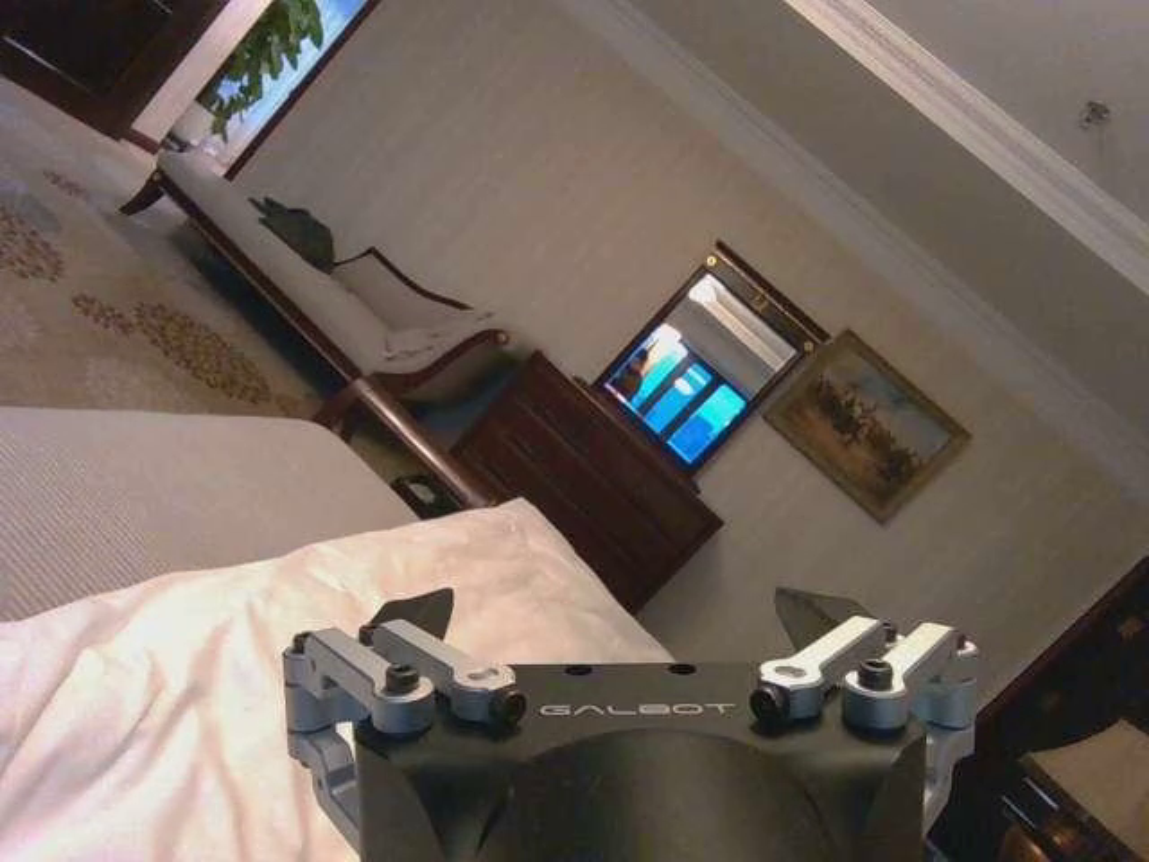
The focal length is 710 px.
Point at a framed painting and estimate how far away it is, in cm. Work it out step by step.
Pixel: (866, 426)
Edges: (795, 363), (927, 480)
Size in the image = sqrt((927 - 795)^2 + (480 - 363)^2) = 176 px
Actual size ≈ 85.6 cm
Distance = focal length * actual size / size in the image = 710 * 85.6 / 176 = 345.3 cm
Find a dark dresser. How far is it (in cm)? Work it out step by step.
Pixel: (584, 474)
Edges: (492, 401), (681, 566)
Size in the image = sqrt((681 - 492)^2 + (566 - 401)^2) = 251 px
Actual size ≈ 113.3 cm
Distance = focal length * actual size / size in the image = 710 * 113.3 / 251 = 320.5 cm
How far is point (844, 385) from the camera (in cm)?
350.2
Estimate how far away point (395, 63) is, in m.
3.842
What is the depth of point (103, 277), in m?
2.610
